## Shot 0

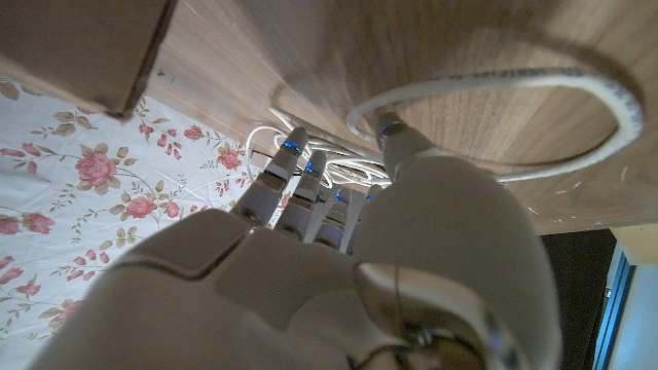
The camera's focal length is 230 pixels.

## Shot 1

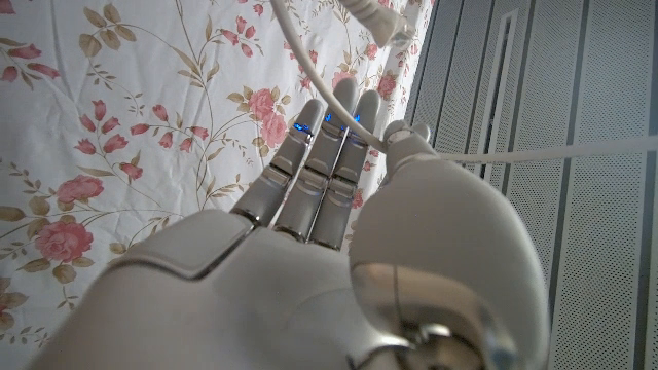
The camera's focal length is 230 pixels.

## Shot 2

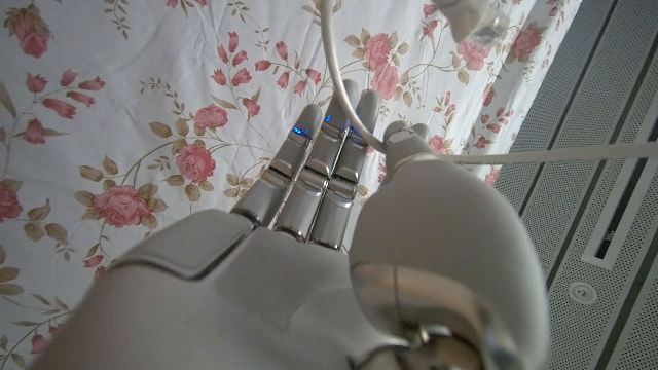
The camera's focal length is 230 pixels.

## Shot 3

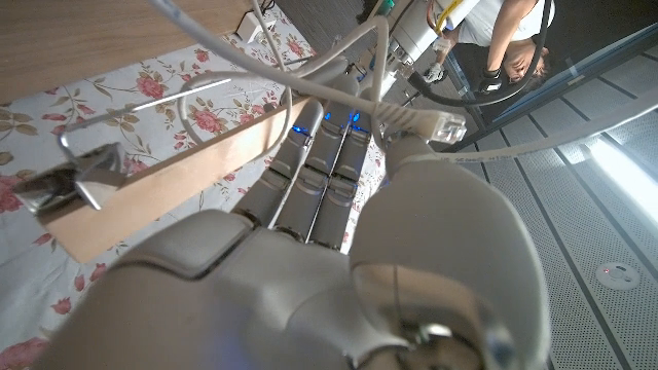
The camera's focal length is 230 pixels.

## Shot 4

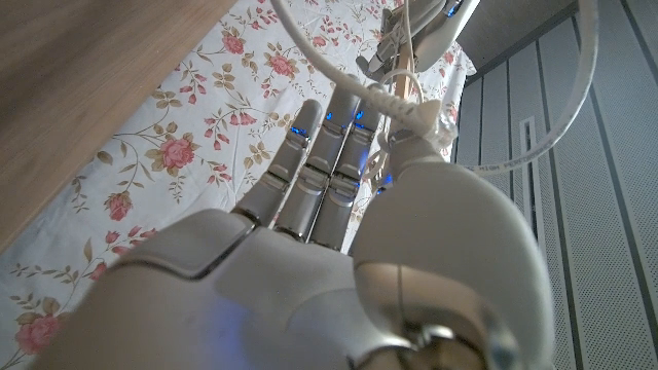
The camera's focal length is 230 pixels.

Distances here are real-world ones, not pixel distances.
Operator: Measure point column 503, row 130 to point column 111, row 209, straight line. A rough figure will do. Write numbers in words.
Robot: Eighty-three inches
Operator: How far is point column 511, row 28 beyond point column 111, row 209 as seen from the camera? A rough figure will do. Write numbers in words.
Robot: Fifty-nine inches
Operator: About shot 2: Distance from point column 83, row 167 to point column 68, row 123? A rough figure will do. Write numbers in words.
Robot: Two inches
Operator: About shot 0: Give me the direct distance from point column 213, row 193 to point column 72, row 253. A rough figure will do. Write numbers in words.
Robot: Twelve inches
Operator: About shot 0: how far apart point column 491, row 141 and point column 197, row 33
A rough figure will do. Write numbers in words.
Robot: Eight inches
